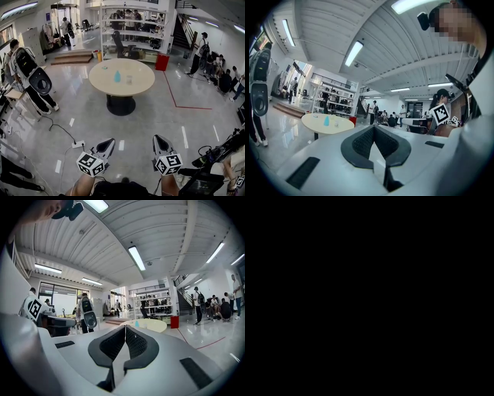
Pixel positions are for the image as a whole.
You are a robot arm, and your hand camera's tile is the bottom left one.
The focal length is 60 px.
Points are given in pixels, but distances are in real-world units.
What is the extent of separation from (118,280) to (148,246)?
105.47 inches

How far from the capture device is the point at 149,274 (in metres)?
3.208

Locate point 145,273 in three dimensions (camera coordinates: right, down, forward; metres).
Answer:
(1.173, -1.375, 3.091)

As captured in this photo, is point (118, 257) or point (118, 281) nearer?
point (118, 257)

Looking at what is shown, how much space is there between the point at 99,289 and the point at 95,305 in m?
1.647

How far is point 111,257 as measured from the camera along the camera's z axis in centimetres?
182.3

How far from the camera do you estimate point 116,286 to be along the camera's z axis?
4.445 metres

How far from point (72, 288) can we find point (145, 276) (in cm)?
511.2

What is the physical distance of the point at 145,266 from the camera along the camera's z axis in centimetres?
245.2

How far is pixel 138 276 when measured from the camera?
3306 mm

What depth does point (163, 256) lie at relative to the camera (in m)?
1.724

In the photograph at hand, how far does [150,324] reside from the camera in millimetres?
1087

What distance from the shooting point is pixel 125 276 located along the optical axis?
10.826 feet

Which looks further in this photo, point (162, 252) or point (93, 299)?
point (93, 299)

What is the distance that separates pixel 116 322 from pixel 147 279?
11.368 feet

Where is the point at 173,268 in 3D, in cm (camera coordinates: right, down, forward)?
(266.8, -156.9, 238.0)

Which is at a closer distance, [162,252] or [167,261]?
[162,252]
